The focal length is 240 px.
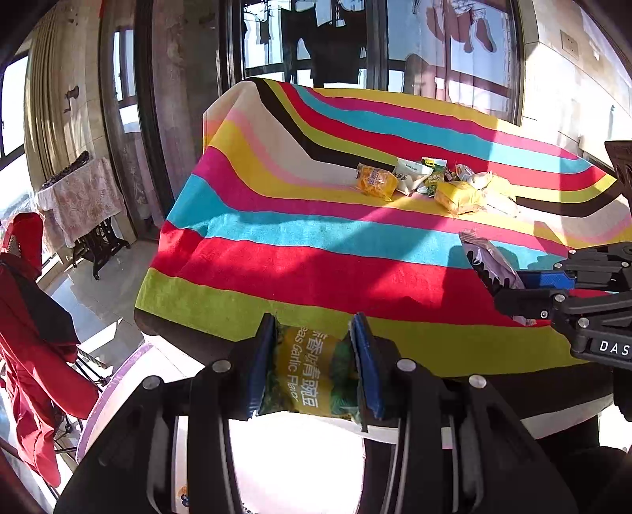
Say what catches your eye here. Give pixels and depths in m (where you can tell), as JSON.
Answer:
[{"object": "orange packet", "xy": [376, 182], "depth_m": 0.301}, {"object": "white pouch", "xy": [411, 174], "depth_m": 0.336}, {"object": "yellow packet", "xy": [458, 196], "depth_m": 0.269}, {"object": "white bin", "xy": [296, 467]}, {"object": "yellow-green pea snack packet", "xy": [312, 376], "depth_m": 0.090}, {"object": "striped tablecloth", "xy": [277, 233], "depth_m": 0.249}]

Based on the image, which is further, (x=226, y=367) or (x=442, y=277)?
(x=442, y=277)

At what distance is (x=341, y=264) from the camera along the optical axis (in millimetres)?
208

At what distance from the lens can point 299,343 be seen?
10.1 centimetres

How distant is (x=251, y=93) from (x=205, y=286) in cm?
28.2

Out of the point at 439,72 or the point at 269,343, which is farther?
the point at 439,72

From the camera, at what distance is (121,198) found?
49.51 inches

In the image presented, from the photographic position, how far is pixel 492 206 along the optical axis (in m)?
0.319

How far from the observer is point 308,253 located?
22.0cm

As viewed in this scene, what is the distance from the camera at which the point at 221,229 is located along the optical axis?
260 mm

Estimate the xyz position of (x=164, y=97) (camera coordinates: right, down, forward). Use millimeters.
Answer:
(-855, -926, 952)

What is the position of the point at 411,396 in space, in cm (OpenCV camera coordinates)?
(2.9, 4.1, 6.1)

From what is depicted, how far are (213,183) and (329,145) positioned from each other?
25.0 cm

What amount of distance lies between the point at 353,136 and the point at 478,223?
1.008 ft

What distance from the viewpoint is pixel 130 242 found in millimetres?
1507

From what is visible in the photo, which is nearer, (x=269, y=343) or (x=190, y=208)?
(x=269, y=343)

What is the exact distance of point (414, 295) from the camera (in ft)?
0.581

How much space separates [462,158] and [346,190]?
32.4 centimetres
